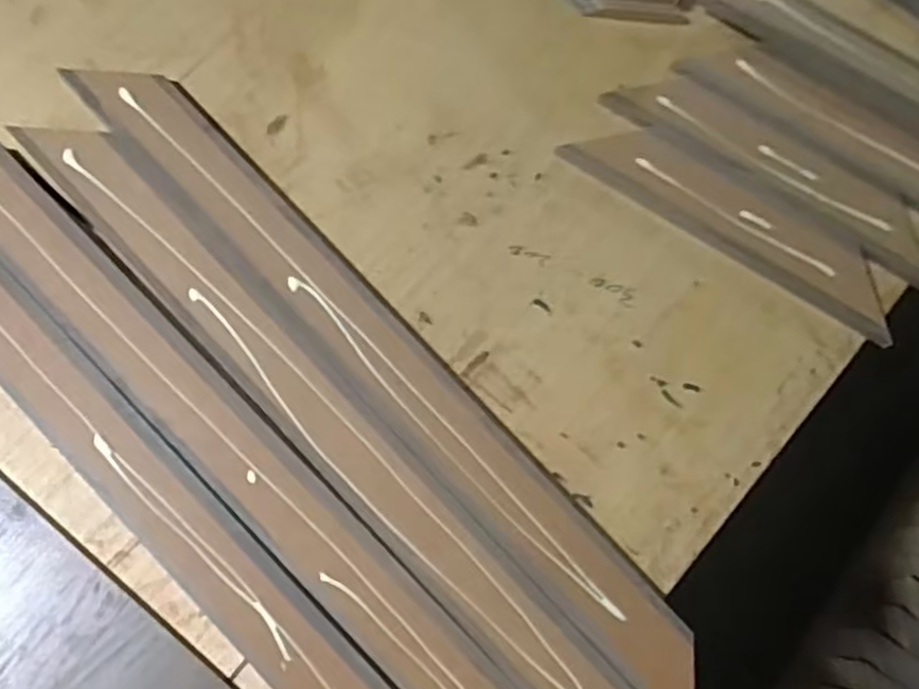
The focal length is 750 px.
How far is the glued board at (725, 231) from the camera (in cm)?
45.9
